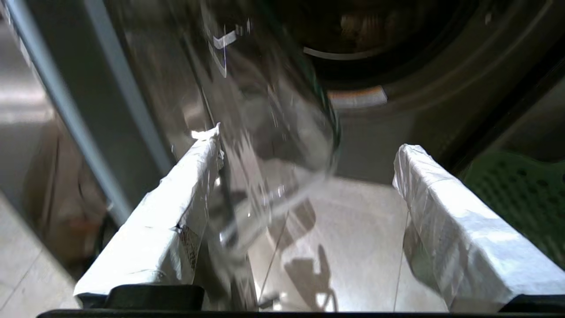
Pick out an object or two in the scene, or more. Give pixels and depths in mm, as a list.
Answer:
- pale tiled floor [353,229]: 828 mm

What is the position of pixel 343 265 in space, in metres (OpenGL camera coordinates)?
(0.167, -0.279, -0.784)

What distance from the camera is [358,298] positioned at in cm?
74.1

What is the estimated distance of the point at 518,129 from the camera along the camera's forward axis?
0.55m

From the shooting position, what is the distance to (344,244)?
2.657 feet

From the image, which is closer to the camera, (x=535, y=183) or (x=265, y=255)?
(x=535, y=183)

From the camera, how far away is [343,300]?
0.74 m

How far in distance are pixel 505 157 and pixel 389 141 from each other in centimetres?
23.1

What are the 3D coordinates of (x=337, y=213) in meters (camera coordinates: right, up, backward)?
(0.165, -0.150, -0.856)

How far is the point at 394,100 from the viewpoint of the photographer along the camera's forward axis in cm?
58.3

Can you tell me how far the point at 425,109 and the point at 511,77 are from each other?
5.56 inches

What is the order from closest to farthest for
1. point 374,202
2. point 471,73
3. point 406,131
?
1. point 471,73
2. point 406,131
3. point 374,202

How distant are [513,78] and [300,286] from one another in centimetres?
64.9

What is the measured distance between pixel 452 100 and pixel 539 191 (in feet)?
0.97

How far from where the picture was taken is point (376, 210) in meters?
0.85

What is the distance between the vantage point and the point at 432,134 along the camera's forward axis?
2.087 ft

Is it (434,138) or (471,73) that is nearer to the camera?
(471,73)

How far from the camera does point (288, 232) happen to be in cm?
84.3
